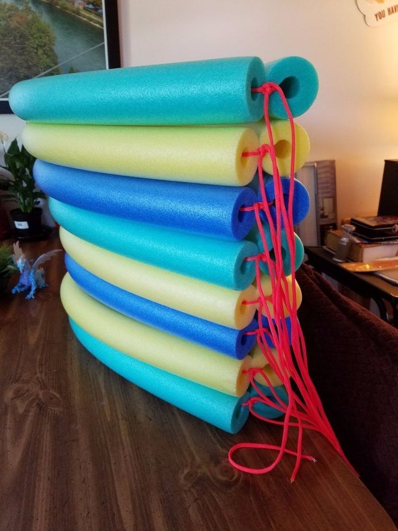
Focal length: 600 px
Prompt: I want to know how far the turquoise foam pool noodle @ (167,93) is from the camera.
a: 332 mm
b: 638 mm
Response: b

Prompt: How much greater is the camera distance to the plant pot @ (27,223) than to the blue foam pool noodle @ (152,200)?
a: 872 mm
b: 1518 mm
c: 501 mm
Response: a

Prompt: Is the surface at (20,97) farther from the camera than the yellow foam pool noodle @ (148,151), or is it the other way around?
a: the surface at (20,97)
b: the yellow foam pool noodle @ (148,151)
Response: a

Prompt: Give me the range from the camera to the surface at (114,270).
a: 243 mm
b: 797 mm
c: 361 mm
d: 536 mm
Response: b

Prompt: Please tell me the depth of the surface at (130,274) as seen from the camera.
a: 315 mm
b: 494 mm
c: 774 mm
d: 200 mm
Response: c

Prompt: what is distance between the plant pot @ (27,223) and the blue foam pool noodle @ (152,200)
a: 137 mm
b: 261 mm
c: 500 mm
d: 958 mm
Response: d

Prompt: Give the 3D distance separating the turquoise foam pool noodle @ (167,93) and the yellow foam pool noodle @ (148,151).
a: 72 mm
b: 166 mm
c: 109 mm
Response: a

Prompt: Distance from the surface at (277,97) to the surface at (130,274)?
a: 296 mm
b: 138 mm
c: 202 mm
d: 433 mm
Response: a

